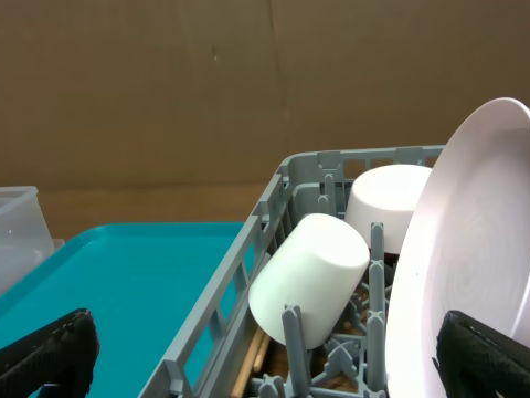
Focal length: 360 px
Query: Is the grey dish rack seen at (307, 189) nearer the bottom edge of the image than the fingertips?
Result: No
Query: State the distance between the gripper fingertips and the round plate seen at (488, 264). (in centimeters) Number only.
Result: 17.1
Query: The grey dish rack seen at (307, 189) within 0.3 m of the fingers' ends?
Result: No
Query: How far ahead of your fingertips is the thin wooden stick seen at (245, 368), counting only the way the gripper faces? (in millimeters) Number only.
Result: 119
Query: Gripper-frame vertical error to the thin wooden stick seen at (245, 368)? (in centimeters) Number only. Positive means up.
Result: -15.7
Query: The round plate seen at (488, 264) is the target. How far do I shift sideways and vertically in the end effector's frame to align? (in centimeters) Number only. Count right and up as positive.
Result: 12.9, -5.0
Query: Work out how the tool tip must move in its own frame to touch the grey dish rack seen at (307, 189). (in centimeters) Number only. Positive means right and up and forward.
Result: 5.2, -11.6, 36.3
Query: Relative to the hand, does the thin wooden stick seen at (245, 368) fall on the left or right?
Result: left
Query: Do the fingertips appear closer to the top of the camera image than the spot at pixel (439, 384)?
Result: Yes
